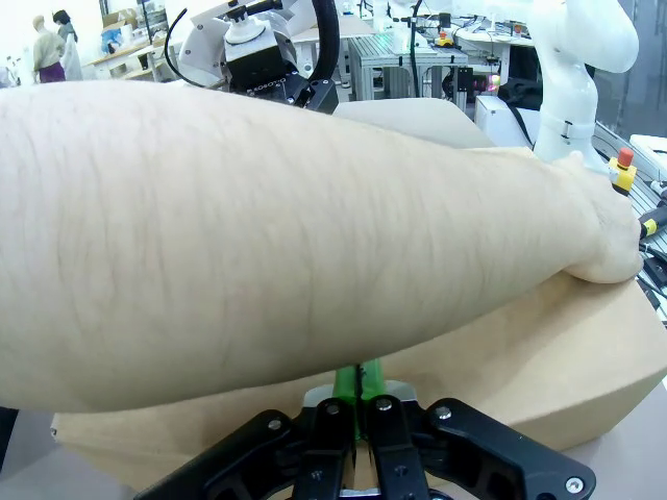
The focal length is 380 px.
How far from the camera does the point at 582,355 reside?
0.15 meters

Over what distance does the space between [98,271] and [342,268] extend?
2.26 inches

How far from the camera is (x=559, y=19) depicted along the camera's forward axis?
0.46 metres

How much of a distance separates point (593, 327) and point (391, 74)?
2.51 meters

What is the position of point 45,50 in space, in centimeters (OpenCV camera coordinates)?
(-312.0, -222.6, 279.8)

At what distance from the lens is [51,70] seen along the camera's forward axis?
2960mm

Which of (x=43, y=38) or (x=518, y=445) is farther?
(x=43, y=38)

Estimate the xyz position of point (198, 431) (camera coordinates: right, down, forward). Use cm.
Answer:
(-5.9, 7.9, 14.8)

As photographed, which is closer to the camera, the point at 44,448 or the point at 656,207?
the point at 44,448

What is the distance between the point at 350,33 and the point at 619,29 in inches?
61.07

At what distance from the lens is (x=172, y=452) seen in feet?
0.46

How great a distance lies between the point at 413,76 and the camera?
176.5cm

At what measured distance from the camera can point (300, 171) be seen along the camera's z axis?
0.09 m

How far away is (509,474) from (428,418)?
3.0cm

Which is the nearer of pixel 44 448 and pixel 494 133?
pixel 44 448

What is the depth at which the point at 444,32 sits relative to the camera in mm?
2009

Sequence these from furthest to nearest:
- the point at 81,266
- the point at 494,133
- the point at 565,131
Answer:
the point at 494,133 > the point at 565,131 > the point at 81,266

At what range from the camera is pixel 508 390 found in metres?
0.15

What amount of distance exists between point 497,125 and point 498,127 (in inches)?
0.48

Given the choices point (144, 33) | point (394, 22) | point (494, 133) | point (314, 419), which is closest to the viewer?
point (314, 419)

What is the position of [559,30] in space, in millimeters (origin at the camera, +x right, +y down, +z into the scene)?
(384, -377, 472)

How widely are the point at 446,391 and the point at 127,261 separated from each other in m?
0.14

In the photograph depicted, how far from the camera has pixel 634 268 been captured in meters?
0.19
